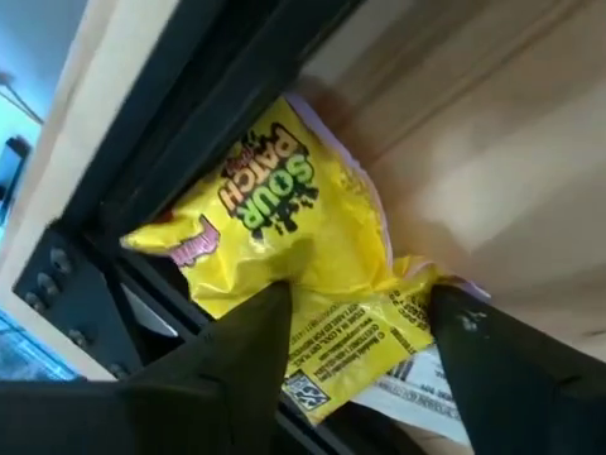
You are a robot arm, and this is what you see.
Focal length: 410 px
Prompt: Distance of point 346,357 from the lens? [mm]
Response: 100

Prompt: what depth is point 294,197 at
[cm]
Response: 8.0

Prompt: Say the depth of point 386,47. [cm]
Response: 7.0

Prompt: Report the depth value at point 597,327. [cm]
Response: 8.3

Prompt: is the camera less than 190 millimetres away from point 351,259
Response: Yes.

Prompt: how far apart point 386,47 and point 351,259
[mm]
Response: 40

